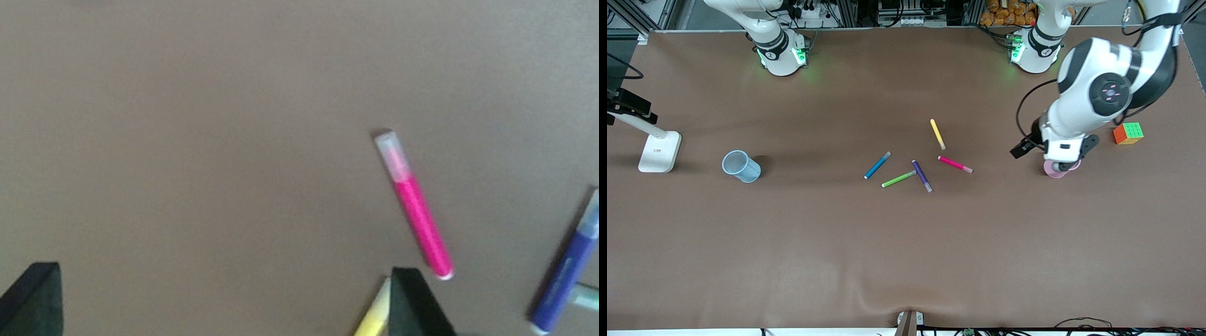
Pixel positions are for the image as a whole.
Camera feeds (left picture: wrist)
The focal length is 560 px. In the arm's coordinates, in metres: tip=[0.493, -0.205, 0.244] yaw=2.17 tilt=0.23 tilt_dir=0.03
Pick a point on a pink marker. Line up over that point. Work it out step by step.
Pink marker: pixel (418, 214)
Where the gripper would land: (289, 79)
Gap right in the picture: about 0.098 m
Gap up in the picture: about -0.105 m
Picture right, in the arm's axes = (cos(yaw), sin(yaw)) = (cos(2.17), sin(2.17)) = (-0.564, 0.826)
Picture up, in the arm's axes = (-sin(yaw), cos(yaw)) = (-0.826, -0.564)
Move = gap right * picture right + gap up * picture up = 0.098 * (-0.564, 0.826) + (-0.105) * (-0.826, -0.564) = (0.031, 0.140) m
Target = tip + move = (0.493, -0.205) + (0.031, 0.140) = (0.524, -0.065) m
Distance to move = sqrt(0.031^2 + 0.140^2) = 0.143 m
Lined up to begin with (within 0.02 m)? 0.143 >= 0.02, so no
